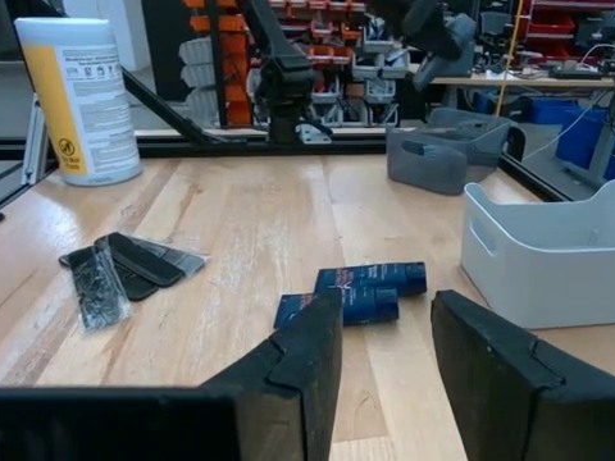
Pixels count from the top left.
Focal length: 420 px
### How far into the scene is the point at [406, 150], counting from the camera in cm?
59.0

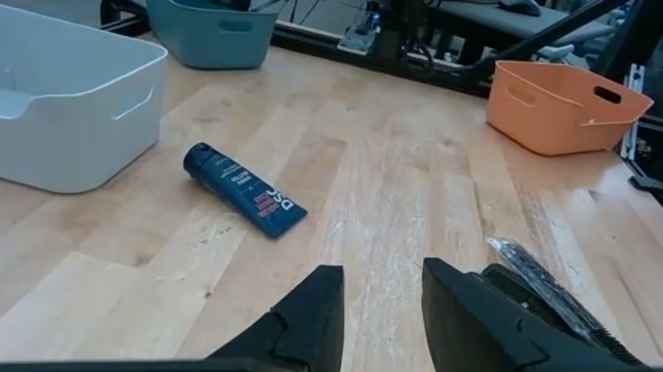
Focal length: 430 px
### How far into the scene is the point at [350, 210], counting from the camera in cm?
36.9

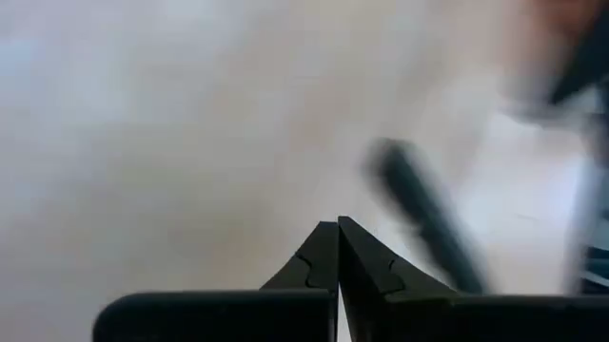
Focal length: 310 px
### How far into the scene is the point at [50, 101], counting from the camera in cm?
8.2

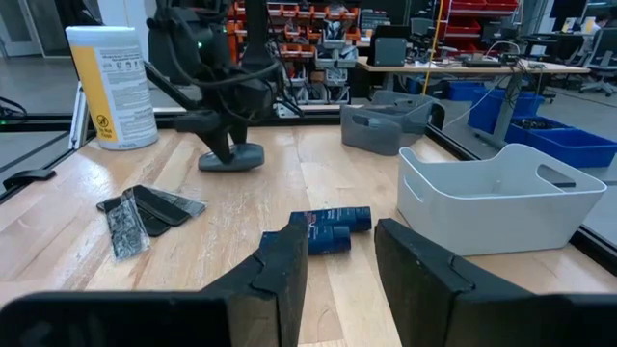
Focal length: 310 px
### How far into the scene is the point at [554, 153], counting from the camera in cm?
248.5

